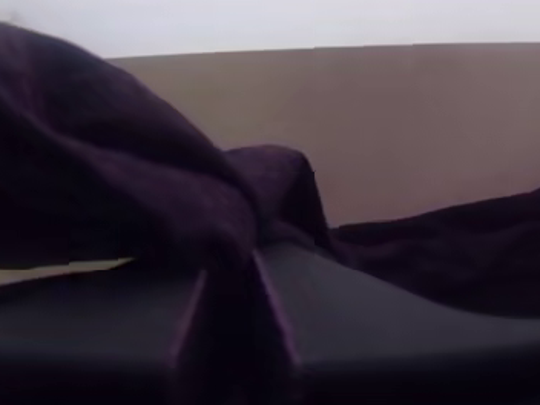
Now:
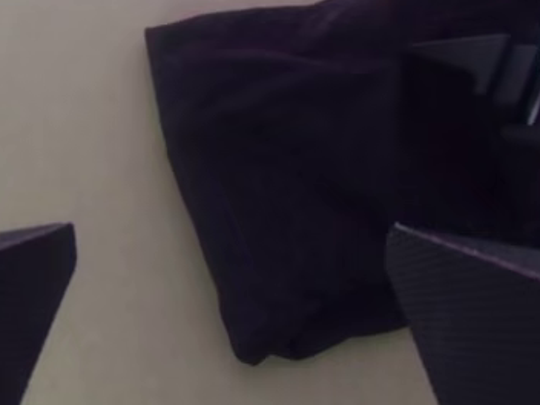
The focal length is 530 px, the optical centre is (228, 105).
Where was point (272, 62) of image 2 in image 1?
[532, 233]
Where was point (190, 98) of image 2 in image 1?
[476, 263]
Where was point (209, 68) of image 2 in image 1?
[489, 238]
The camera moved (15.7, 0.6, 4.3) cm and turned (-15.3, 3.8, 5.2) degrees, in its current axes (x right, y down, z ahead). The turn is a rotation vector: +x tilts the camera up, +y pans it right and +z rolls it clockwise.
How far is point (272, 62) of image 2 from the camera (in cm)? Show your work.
In image 1: (532, 233)
Lens distortion: too large to triangulate
Estimated depth ≈ 27.5 cm
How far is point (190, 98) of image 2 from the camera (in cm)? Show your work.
In image 1: (476, 263)
Lens distortion: too large to triangulate
Estimated depth ≈ 27.2 cm
